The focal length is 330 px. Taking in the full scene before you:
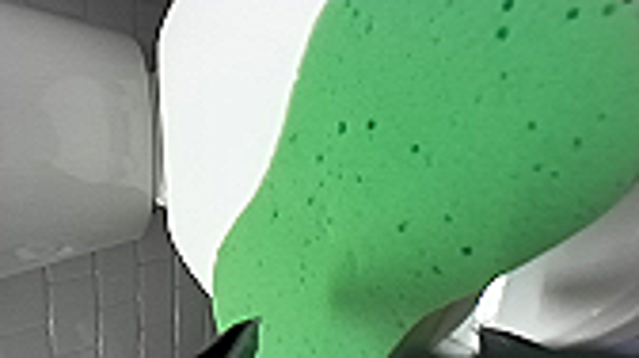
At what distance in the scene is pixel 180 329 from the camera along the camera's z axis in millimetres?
783

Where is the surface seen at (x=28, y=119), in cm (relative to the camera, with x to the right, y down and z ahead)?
(-30.1, -6.6, 35.2)

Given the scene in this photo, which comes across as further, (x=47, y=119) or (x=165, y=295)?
(x=165, y=295)

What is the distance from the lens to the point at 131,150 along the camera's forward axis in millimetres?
413

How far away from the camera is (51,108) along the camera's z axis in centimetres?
36.1

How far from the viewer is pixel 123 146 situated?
1.328 ft

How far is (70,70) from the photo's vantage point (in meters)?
0.37

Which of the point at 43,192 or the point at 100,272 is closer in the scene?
the point at 43,192

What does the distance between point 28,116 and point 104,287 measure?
43.2 centimetres

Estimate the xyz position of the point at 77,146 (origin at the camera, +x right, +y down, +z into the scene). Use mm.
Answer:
(-266, -40, 378)

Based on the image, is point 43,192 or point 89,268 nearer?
point 43,192

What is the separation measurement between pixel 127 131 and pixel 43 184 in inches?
4.12

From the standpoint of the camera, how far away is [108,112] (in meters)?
0.39

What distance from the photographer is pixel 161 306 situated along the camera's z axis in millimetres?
746

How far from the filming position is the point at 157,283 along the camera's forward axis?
2.400ft

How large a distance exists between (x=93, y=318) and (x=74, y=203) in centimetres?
39.6

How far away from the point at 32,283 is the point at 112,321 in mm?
170

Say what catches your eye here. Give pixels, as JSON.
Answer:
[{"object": "sponge", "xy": [446, 161]}]
